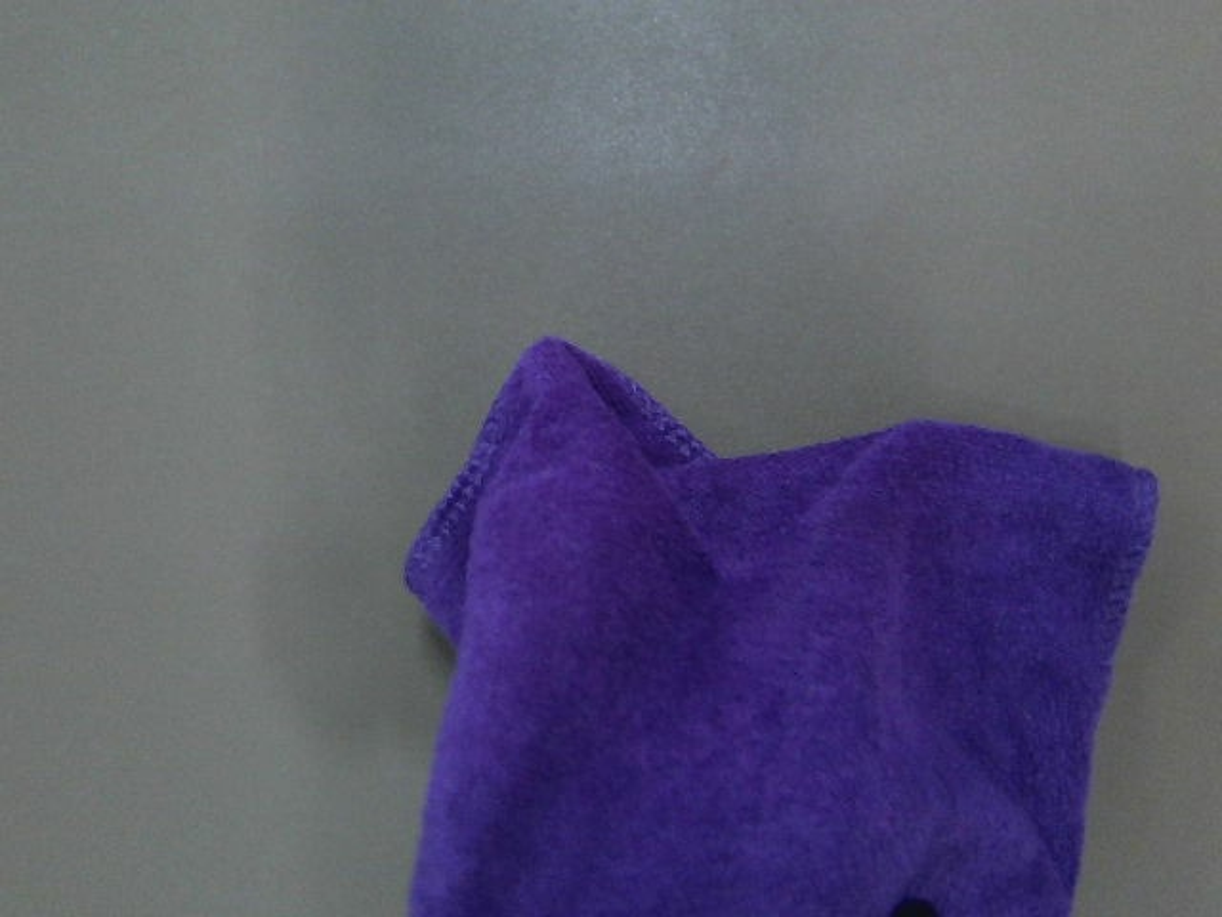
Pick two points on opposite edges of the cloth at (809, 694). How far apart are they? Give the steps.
True span ≈ 13.7 cm
Endpoints: (428, 615), (1088, 752)
Span in pixels = √((1088 − 428)² + (752 − 615)²) = 674 px
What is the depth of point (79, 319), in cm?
19.8
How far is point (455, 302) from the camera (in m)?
0.197
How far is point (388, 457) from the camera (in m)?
0.196
